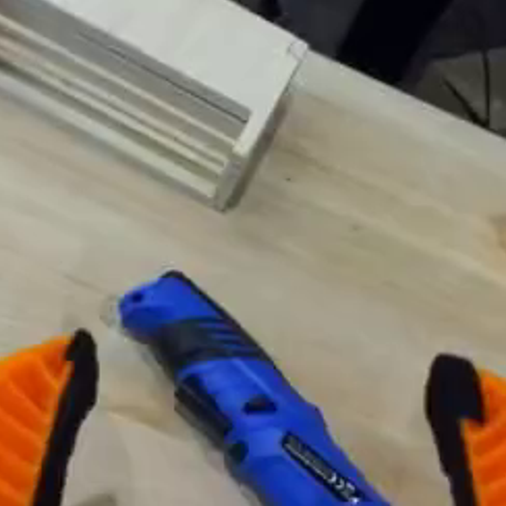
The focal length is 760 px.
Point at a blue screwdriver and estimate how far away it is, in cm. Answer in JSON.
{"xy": [272, 451], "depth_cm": 36.4}
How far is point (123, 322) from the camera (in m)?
0.396
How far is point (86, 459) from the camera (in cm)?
37.6
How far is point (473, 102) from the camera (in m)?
1.769
